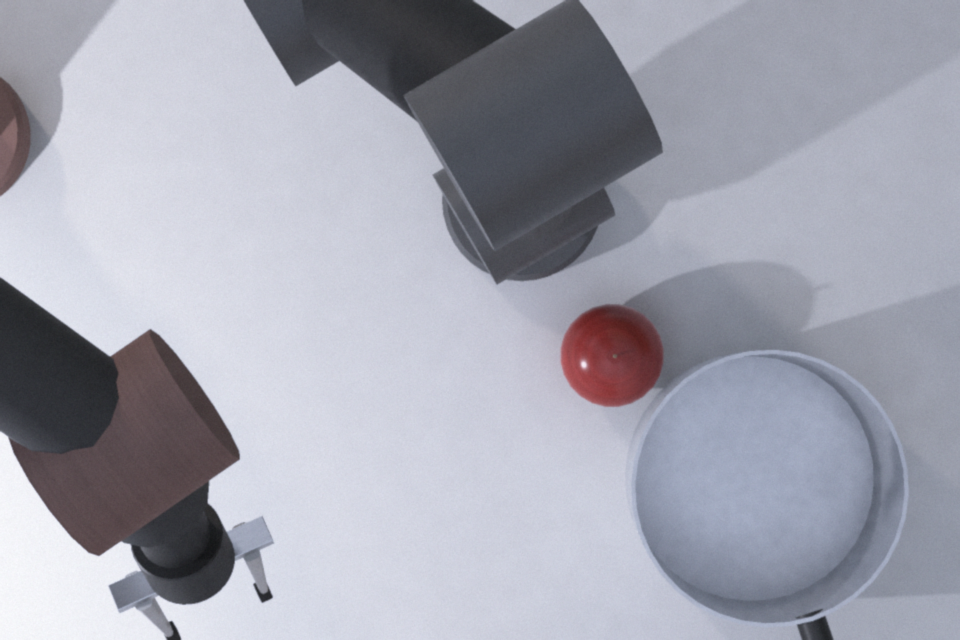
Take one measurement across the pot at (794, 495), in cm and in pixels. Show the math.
Actual size ~ 20.5 cm
Edges: (629, 446), (901, 528)
Apparent size = sqrt((901 - 629)**2 + (528 - 446)**2) = 284 px
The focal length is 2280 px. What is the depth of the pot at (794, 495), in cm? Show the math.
Distance = focal length * actual size / apparent size = 2280 * 20.5 / 284 = 164.6 cm
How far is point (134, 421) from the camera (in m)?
1.221
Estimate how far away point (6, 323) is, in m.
1.186
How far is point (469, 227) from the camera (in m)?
1.612
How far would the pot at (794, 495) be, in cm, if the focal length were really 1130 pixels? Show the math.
Distance = focal length * actual size / apparent size = 1130 * 20.5 / 284 = 81.6 cm
